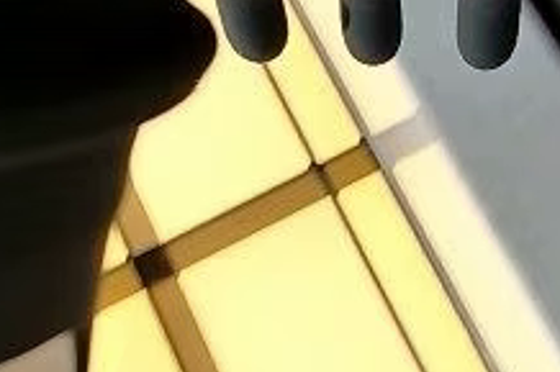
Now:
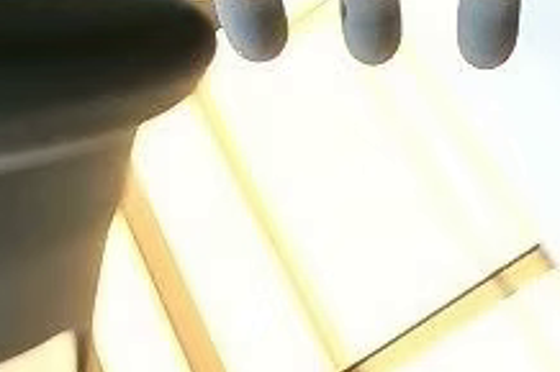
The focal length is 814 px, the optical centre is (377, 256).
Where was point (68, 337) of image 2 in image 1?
on the gripper
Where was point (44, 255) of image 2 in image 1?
on the gripper
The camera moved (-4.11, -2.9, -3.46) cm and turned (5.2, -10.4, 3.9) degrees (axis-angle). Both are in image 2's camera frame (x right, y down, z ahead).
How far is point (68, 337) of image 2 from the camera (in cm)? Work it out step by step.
In image 1: it moves with the camera, so can't triangulate
Depth ≈ 7.2 cm
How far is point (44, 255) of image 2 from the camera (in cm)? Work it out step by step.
In image 1: it moves with the camera, so can't triangulate
Depth ≈ 6.3 cm
